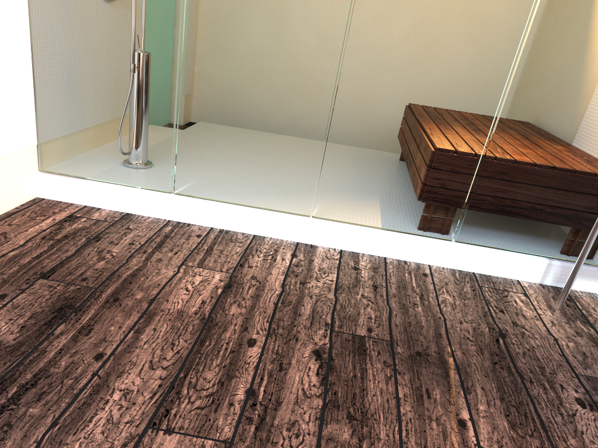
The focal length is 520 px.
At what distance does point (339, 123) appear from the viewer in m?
2.27

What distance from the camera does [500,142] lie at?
2217mm

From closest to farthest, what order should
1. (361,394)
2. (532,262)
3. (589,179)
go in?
1. (361,394)
2. (589,179)
3. (532,262)

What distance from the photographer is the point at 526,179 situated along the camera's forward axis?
227 cm

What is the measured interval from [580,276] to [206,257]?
1722mm

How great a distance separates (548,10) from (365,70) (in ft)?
2.38

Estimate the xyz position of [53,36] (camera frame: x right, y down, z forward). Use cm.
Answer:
(-107, -91, 226)

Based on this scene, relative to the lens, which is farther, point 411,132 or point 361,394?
point 411,132

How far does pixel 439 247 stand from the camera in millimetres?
2428

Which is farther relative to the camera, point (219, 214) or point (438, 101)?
point (219, 214)

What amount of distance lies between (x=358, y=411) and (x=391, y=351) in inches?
13.6

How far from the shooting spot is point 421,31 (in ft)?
6.84

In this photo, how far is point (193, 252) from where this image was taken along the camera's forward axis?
7.31ft

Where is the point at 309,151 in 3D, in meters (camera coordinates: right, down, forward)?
(0.05, -0.42, 2.33)

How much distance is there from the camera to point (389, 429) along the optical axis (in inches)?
55.7

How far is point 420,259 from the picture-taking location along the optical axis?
2.47 metres

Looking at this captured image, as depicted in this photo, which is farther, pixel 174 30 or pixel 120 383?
pixel 174 30

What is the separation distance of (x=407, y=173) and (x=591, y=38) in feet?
2.85

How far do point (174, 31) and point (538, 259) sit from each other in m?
1.92

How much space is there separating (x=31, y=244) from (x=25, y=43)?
2.94ft

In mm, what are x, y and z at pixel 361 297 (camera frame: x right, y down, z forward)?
(249, 211, 2074)

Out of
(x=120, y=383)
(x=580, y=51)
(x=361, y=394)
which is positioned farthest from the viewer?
(x=580, y=51)

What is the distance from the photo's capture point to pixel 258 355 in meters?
1.63
